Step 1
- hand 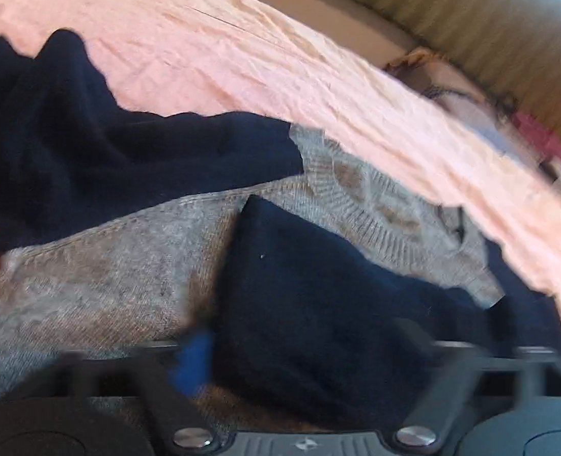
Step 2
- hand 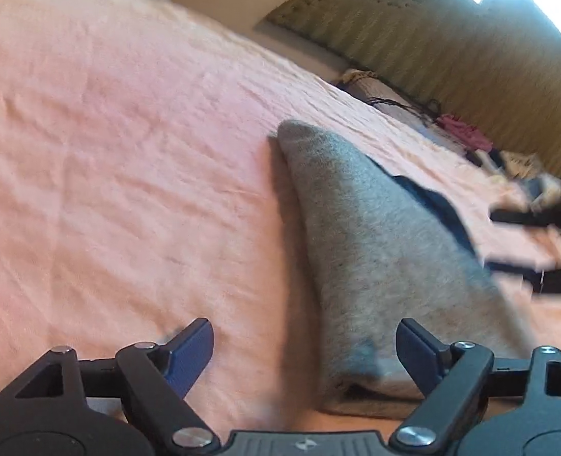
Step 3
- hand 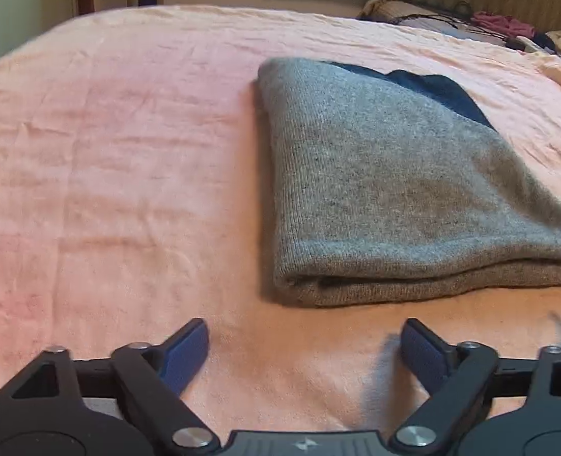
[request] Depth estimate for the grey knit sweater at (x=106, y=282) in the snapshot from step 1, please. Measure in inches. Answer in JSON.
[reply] {"result_in": 5.1}
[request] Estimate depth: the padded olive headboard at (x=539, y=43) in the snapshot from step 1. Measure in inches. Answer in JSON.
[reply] {"result_in": 40.1}
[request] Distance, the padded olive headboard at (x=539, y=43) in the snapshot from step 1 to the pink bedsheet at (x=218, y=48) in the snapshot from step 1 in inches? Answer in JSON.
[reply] {"result_in": 51.6}
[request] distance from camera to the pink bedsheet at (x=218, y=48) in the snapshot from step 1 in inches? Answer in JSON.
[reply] {"result_in": 12.6}
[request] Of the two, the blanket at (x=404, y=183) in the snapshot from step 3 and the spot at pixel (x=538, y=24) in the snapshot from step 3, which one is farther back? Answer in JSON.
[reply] {"result": "spot at pixel (x=538, y=24) in the snapshot from step 3"}
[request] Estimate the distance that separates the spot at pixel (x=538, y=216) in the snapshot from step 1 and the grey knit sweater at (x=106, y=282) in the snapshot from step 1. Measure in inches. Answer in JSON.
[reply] {"result_in": 22.2}
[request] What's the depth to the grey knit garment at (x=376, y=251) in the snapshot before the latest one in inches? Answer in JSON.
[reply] {"result_in": 8.2}
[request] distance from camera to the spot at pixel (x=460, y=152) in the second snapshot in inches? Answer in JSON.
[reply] {"result_in": 47.7}
